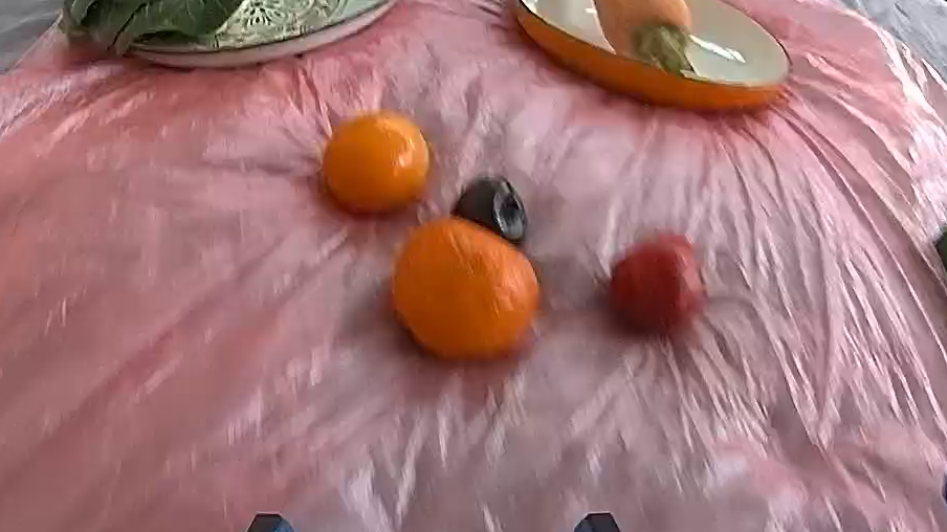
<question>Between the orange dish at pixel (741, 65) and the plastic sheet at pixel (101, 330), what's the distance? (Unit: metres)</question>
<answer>0.353m</answer>
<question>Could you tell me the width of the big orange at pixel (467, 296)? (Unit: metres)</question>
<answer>0.044m</answer>
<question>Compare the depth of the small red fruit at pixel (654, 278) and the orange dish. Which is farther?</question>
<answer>The orange dish</answer>
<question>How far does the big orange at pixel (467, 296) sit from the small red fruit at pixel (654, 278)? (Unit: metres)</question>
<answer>0.063m</answer>
